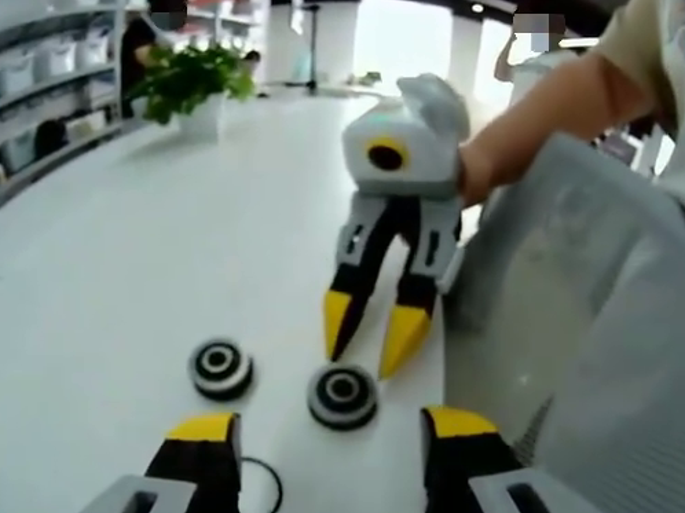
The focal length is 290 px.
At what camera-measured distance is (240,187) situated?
1.401ft

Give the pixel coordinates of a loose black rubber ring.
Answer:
(255, 491)

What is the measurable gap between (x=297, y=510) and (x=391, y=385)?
4.08 inches

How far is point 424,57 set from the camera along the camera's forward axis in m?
3.935

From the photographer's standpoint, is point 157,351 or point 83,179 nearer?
point 157,351

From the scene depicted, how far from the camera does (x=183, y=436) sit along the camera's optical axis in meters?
0.074

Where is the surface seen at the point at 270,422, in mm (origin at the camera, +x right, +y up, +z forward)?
(-43, -101, 154)

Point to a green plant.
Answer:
[193,79]

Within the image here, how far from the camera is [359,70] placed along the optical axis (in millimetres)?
4210

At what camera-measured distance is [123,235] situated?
305 millimetres

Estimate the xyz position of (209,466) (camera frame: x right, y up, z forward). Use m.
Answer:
(-0.037, -0.059, 0.061)

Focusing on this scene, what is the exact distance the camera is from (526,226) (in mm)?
216

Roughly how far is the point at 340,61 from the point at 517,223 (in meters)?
5.123

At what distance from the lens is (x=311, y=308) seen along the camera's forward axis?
23.6 cm

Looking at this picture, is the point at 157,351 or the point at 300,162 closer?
the point at 157,351

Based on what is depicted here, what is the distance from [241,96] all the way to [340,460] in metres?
0.839

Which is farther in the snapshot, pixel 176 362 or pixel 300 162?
pixel 300 162

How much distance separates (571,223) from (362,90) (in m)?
4.049

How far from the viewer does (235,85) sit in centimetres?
64.5
